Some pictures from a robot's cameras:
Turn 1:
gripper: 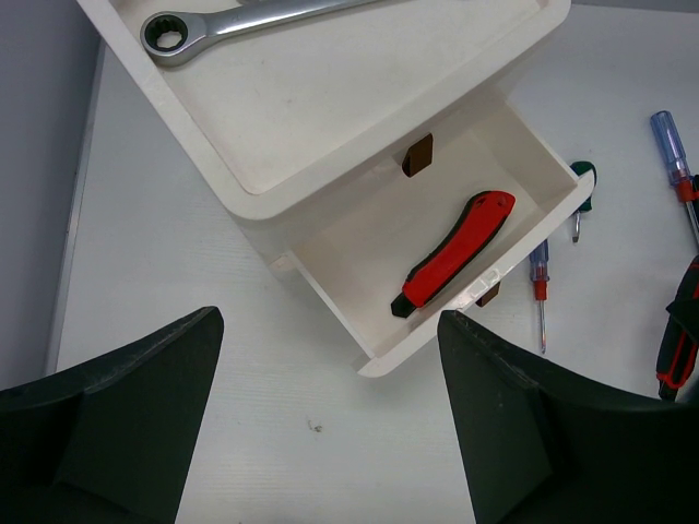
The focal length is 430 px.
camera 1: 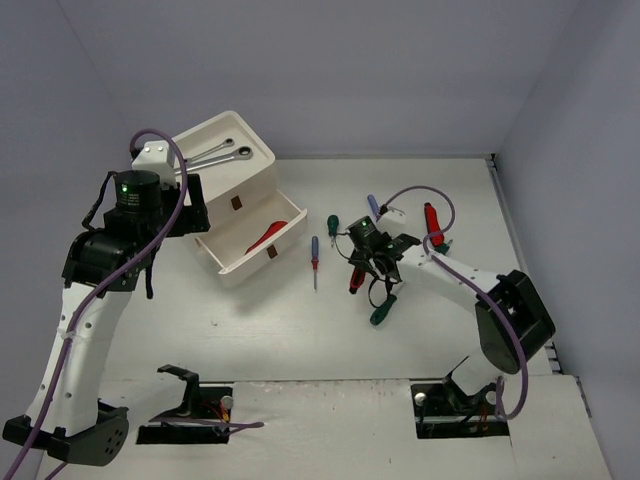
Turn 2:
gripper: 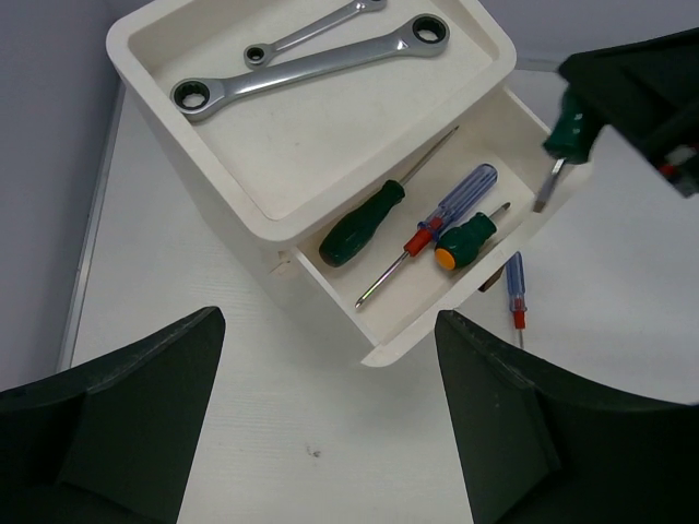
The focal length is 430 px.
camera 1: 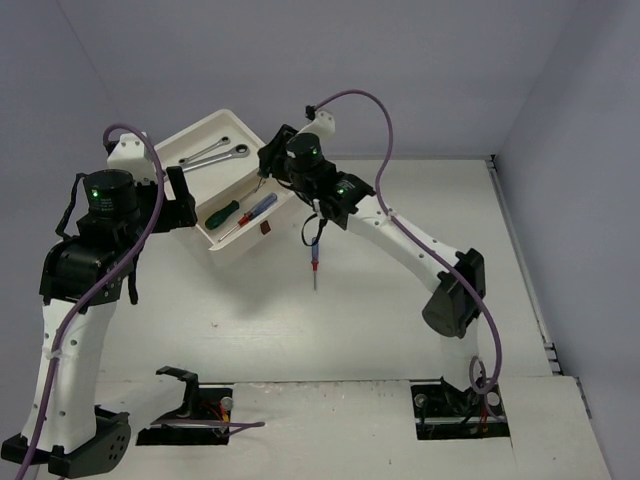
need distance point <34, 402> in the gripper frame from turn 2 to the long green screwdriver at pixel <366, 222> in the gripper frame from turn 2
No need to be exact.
308 millimeters.
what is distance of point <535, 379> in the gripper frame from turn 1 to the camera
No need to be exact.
84 millimeters.
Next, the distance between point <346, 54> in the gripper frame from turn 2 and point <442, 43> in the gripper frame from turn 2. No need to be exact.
80 millimeters.
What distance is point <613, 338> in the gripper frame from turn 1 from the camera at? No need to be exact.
493 millimeters.
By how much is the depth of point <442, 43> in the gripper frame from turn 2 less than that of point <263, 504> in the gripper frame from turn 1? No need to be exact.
97 millimeters.
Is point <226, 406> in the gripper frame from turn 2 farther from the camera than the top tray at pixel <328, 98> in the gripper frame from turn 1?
Yes.
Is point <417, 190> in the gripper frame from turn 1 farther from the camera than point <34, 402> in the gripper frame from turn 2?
Yes.
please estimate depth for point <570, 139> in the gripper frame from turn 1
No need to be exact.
537 millimeters.
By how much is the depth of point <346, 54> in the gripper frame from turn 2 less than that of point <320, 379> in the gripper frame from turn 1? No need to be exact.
130 millimeters.
